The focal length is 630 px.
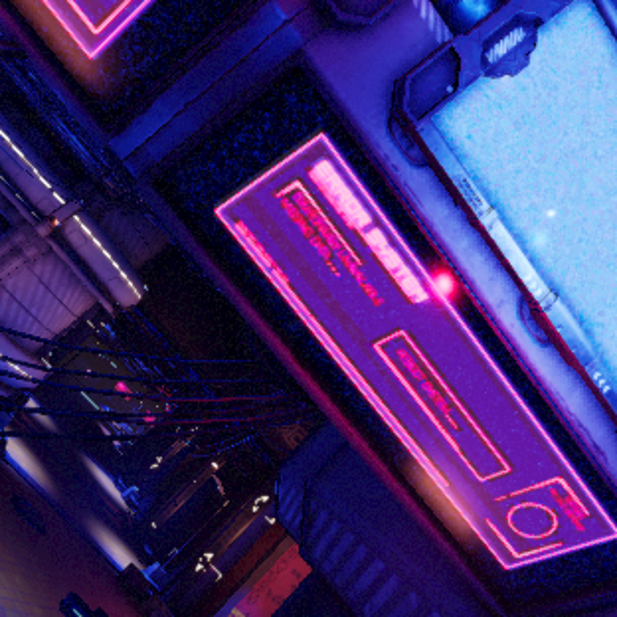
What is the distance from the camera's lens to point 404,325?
444 centimetres

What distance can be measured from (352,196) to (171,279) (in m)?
28.5

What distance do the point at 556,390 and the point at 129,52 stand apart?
360 cm

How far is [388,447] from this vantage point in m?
5.05

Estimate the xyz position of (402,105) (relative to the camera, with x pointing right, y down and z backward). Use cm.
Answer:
(53, -116, -345)

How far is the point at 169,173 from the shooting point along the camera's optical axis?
14.1 ft

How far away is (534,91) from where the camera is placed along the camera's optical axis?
371cm

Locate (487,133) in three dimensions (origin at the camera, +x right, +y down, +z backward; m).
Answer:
(1.08, -1.06, -3.68)

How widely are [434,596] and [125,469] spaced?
55.9m

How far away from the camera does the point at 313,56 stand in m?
3.59

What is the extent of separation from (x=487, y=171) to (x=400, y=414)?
2004 mm

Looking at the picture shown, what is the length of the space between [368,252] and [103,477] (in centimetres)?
4745

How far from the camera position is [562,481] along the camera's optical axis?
188 inches

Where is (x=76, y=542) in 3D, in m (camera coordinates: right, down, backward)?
(-10.52, 10.45, -30.58)

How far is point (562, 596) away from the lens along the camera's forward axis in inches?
209

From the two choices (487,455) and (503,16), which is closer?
(503,16)

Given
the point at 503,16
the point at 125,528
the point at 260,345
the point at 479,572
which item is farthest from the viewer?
the point at 125,528

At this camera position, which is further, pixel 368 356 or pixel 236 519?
pixel 236 519

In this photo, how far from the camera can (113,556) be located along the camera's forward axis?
34.2 m

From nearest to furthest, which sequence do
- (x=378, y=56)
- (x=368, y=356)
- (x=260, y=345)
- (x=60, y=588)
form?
1. (x=378, y=56)
2. (x=368, y=356)
3. (x=260, y=345)
4. (x=60, y=588)

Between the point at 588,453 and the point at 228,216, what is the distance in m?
2.99

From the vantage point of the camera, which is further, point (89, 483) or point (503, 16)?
point (89, 483)

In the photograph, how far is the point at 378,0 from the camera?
132 inches
